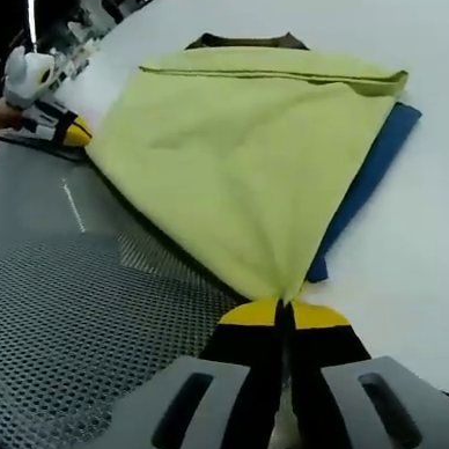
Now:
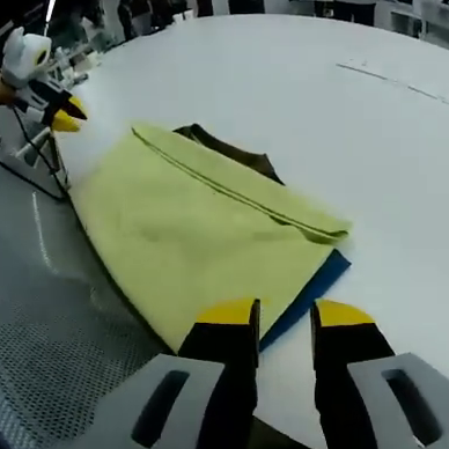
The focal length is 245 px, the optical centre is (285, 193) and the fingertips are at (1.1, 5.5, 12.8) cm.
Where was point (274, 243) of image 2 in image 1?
[321, 102]
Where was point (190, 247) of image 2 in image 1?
[218, 138]
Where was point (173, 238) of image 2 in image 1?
[196, 138]
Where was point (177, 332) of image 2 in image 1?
[210, 240]
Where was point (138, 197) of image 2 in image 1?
[153, 116]
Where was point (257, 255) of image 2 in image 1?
[302, 118]
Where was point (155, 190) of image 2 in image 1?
[172, 102]
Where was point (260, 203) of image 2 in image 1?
[294, 71]
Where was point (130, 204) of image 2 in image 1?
[145, 125]
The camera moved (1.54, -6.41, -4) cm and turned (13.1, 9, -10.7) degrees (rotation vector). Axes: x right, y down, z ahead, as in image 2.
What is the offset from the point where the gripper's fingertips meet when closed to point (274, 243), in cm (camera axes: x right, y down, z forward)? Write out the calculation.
Match in image 1: (321, 102)
Lens distortion: small
Corrected for the turn = (321, 102) rotated by (-13.1, -9, 10.7) degrees = (292, 166)
Shift in y = 166 - 243 = -77 px
Pixels from centre = 166 - 193 = -27 px
Depth = (focal length * move down - pixels from centre * move ahead) / shift = (245 * (-6.41) - (-27) * (-4)) / (-77) = (-1570.45 - 108) / (-77) = -1678.45 / (-77) = 21.8 cm
Right of the camera = (x - centre x) * depth / focal length = (274 - 285) * 21.8 / 245 = -1.0 cm
Down from the camera = (y - centre y) * depth / focal length = (243 - 193) * 21.8 / 245 = 4.4 cm
Offset = (right, down, depth) - fingertips = (-1.0, 4.4, 21.8) - (1.1, 5.5, 12.8) = (-2.1, -1.1, 9.0) cm
If I closed now, would that point be between the fingertips? no
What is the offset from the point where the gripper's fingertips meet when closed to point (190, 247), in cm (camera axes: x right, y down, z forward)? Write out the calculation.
Match in image 1: (218, 138)
Lens distortion: too large to triangulate
Depth ≈ 21.1 cm
Right of the camera ≈ -8.8 cm
Down from the camera ≈ 4.9 cm
Offset = (right, down, depth) - fingertips = (-8.8, 4.9, 21.1) - (1.1, 5.5, 12.8) = (-9.9, -0.6, 8.3) cm
If I closed now, would that point be between the fingertips? no
